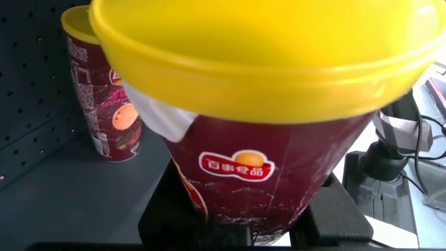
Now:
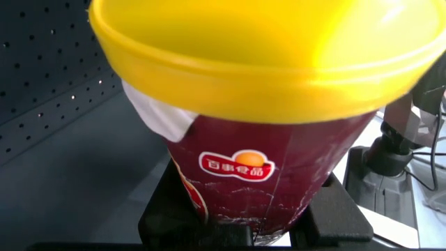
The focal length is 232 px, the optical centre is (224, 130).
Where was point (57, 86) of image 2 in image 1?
[51, 110]
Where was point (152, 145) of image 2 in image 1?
[148, 163]
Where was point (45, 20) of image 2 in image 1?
[37, 48]
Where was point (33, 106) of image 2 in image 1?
[28, 132]
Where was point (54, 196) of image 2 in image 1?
[50, 222]
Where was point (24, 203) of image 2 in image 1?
[20, 231]
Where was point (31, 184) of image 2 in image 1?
[27, 211]
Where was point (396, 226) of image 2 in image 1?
[395, 231]
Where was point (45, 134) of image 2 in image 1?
[40, 158]
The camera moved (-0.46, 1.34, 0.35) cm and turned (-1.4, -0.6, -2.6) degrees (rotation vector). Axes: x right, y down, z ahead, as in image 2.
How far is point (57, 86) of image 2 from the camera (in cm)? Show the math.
Match in image 1: (51, 110)
Lens distortion: small
Corrected for the turn = (51, 110) rotated by (1.4, 0.6, 2.6) degrees = (55, 97)
Shift in y = 97 - 86 = 11 px
Pixels from centre = 97 - 130 = -33 px
Depth = (focal length × move down - pixels from centre × move ahead) / shift = (232 × 1.34 - (-33) × 0.35) / 11 = (310.88 - (-11.55)) / 11 = 322.43 / 11 = 29.3 cm
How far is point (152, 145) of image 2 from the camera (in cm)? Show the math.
Match in image 1: (148, 163)
Lens distortion: small
Corrected for the turn = (148, 163) rotated by (1.4, 0.6, 2.6) degrees = (150, 154)
Shift in y = 154 - 145 = 9 px, too small to triangulate
Depth ≈ 34.9 cm
